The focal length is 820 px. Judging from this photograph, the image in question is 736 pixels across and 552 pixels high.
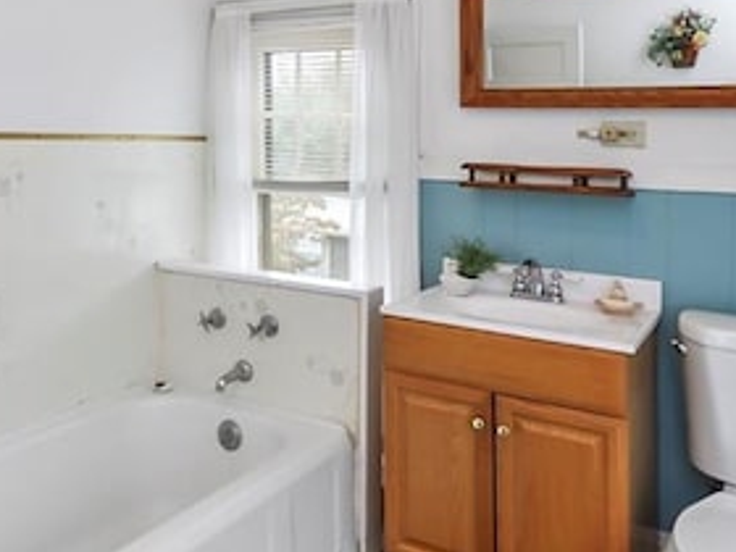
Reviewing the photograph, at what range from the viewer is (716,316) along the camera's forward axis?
2.41 m

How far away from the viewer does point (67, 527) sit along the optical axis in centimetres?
254

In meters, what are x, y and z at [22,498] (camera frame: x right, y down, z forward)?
(-1.03, 0.65, 2.40)

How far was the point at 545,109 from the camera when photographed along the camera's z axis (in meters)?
2.69

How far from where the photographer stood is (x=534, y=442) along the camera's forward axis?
2.32 m

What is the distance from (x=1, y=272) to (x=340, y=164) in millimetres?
1284

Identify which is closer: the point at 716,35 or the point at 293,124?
the point at 716,35

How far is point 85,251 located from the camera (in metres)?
2.65

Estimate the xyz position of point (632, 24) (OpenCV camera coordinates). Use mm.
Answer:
(777, -759, 2528)

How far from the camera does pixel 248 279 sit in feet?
9.14

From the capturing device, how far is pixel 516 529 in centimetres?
238

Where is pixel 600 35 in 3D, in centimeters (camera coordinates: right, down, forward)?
(70, -74, 258)

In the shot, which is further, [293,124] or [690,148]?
[293,124]

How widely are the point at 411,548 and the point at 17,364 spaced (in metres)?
1.30

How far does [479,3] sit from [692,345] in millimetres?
1229

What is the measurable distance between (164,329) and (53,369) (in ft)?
1.65

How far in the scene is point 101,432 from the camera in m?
2.67

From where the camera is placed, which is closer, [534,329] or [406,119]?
[534,329]

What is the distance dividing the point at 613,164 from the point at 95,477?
6.26 ft

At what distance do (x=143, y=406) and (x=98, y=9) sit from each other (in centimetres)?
136

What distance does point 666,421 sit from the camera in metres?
2.66
